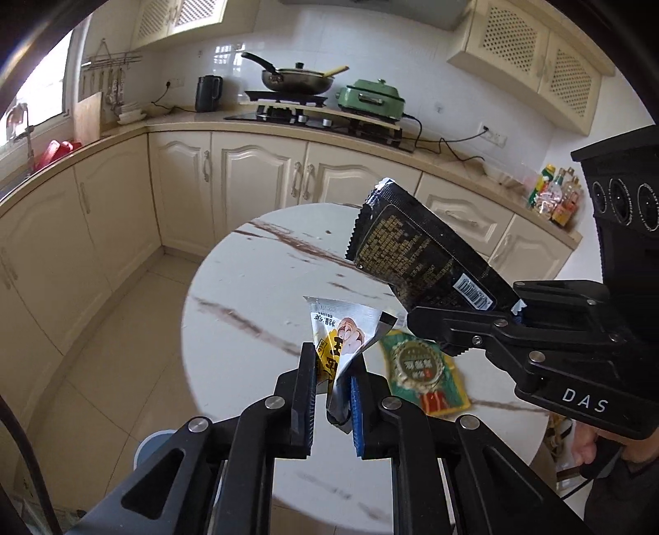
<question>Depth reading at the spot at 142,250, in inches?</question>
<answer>Approximately 44.6 inches.</answer>
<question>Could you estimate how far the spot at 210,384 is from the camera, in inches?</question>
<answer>Approximately 8.8 inches.</answer>
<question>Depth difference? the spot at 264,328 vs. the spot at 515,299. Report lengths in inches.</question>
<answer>Approximately 6.8 inches.</answer>
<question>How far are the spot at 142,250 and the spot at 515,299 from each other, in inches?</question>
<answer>Approximately 59.5 inches.</answer>
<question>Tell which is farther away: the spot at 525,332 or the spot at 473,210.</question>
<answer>The spot at 473,210.</answer>
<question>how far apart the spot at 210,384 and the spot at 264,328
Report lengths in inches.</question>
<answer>Approximately 3.5 inches.</answer>
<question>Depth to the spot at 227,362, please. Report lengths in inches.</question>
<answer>Approximately 9.6 inches.</answer>
